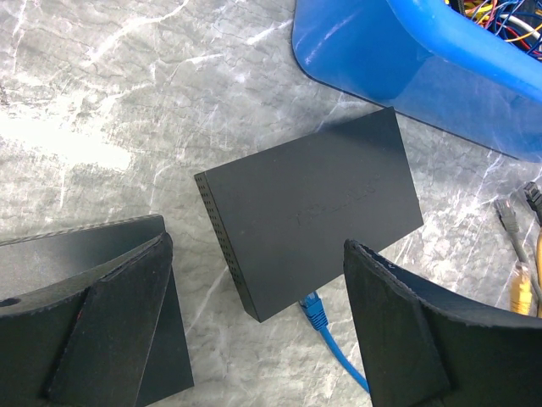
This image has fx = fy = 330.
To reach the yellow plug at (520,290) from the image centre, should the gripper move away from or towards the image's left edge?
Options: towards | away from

away from

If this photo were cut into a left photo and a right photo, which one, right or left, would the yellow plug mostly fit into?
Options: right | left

right

